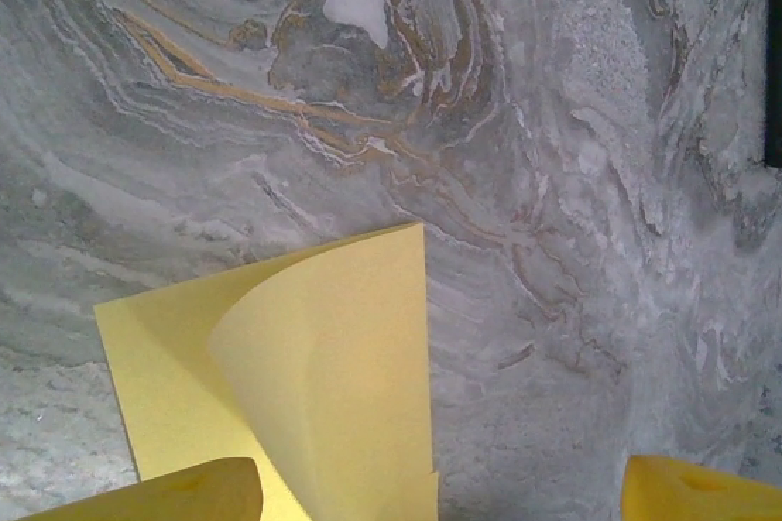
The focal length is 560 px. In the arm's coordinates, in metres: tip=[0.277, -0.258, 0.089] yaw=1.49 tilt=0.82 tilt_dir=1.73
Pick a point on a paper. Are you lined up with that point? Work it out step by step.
Paper: pixel (319, 329)
Spot straight below the gripper: (233, 365)
Error right in the picture ~ 0.027 m
Error up in the picture ~ 0.003 m
Picture right, in the arm's axes = (cos(yaw), sin(yaw)) = (cos(1.49), sin(1.49)) = (0.081, 0.997)
Picture up, in the arm's axes = (-sin(yaw), cos(yaw)) = (-0.997, 0.081)
Move = error right * picture right + error up * picture up = 0.027 * (0.081, 0.997) + 0.003 * (-0.997, 0.081) = (-0.001, 0.027) m
Target = tip + move = (0.277, -0.258) + (-0.001, 0.027) = (0.276, -0.231) m
Distance to move = sqrt((-0.001)**2 + 0.027**2) = 0.027 m
Lined up (within 0.02 m)? 0.027 >= 0.02, so no
